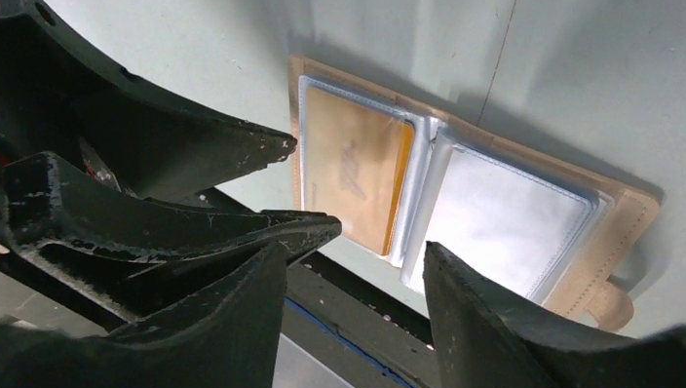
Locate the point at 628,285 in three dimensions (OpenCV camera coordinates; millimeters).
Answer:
(108, 34, 153)

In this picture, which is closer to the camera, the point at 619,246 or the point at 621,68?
the point at 621,68

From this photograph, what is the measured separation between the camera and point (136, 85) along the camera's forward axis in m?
0.156

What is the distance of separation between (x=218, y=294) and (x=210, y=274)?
0.177 ft

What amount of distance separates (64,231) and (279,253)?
6.0cm

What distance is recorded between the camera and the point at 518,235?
16.1 cm

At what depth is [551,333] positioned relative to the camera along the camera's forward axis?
0.068m

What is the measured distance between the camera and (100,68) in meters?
0.143

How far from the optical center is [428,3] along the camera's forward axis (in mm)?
146

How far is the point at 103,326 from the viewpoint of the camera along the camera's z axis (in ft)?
0.434

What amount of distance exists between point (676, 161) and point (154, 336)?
14.7 cm

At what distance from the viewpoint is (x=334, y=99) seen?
18.8 cm

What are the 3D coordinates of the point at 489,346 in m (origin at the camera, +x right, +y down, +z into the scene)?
(0.027, 0.028, 0.076)

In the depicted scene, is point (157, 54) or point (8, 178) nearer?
point (8, 178)

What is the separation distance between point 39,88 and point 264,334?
0.349ft

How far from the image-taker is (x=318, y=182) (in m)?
0.224

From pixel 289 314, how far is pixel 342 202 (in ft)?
0.560

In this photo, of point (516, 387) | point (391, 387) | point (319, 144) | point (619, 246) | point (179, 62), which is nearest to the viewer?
point (516, 387)

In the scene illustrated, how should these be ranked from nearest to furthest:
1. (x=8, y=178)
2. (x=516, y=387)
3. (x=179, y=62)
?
(x=516, y=387)
(x=8, y=178)
(x=179, y=62)

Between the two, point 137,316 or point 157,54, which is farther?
point 157,54

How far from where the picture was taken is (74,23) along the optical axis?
0.323m

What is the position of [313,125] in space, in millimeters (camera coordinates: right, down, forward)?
(-14, -33, 202)

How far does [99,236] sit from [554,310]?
0.172 m
